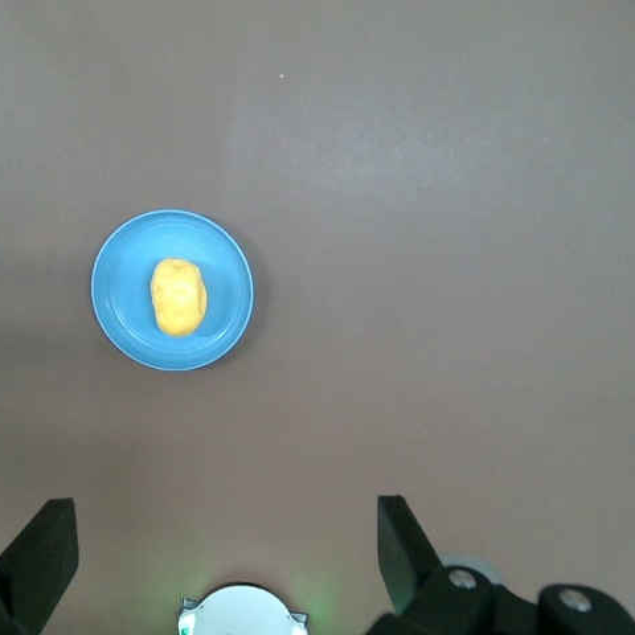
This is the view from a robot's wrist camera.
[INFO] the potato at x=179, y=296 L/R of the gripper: Left
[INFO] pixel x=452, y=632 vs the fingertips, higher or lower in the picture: Lower
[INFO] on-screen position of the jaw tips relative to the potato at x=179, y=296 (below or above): Below
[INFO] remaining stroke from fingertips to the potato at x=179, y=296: 43 centimeters
